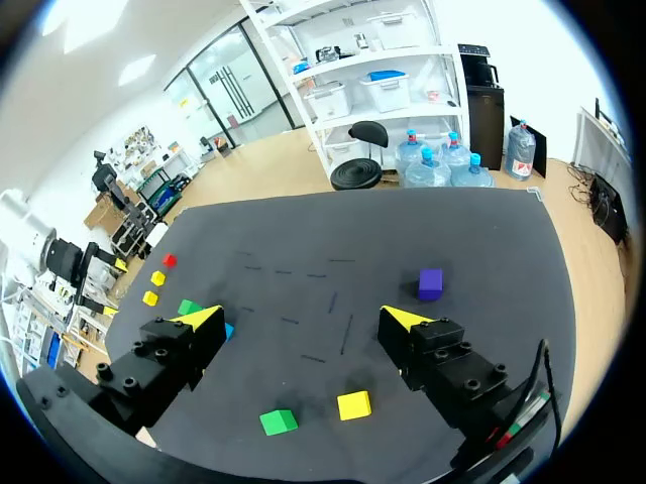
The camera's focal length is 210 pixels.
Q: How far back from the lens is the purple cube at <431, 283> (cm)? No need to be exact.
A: 23 cm.
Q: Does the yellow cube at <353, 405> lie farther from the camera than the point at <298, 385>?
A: No.
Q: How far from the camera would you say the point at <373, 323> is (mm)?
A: 254 mm.
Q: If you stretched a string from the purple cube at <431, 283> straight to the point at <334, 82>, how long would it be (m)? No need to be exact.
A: 1.57 m.
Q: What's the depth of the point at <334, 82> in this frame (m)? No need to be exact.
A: 1.27 m.
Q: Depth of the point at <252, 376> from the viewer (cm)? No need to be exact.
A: 26 cm.
